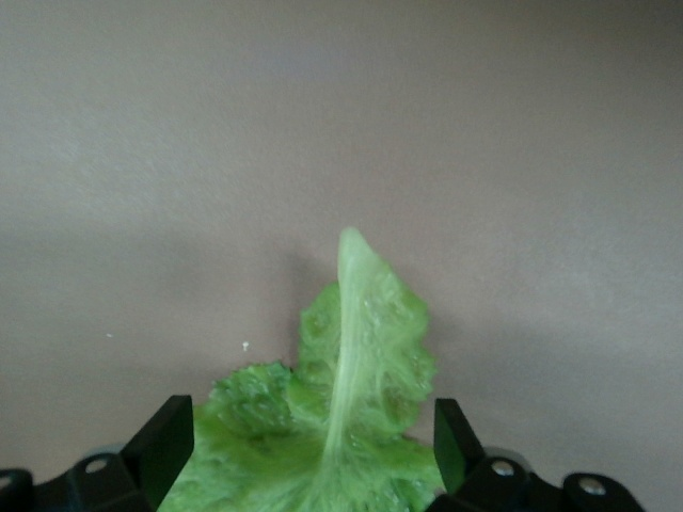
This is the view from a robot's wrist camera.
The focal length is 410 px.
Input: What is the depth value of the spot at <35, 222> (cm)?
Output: It's 18.3 cm away.
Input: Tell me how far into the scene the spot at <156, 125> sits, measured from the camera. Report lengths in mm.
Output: The camera is 185 mm from the spot at <156, 125>.
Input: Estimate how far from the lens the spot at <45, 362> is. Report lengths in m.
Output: Depth: 0.182 m.
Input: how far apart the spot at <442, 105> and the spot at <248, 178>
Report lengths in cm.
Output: ~9.4 cm
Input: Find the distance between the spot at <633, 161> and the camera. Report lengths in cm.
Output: Somewhere near 18.7 cm.
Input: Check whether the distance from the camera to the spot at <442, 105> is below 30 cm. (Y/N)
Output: Y
